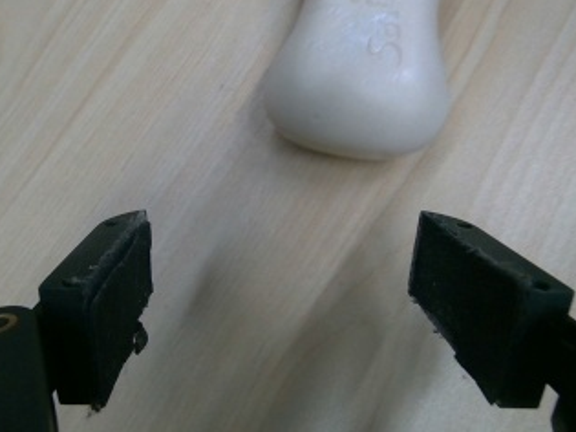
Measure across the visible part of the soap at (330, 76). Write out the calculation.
Real span ~ 5.0 cm
Opposite edges: (264, 76), (445, 76)
Span in the image = 445 - 264 = 181 px
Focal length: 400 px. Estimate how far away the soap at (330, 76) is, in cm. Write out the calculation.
Distance from the camera = focal length * real span / span in the image = 400 * 5.0 / 181 = 11.0 cm
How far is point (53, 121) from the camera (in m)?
0.145
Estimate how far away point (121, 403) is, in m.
0.122
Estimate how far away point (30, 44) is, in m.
0.153
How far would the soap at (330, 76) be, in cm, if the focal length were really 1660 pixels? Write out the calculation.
Distance from the camera = focal length * real span / span in the image = 1660 * 5.0 / 181 = 45.9 cm
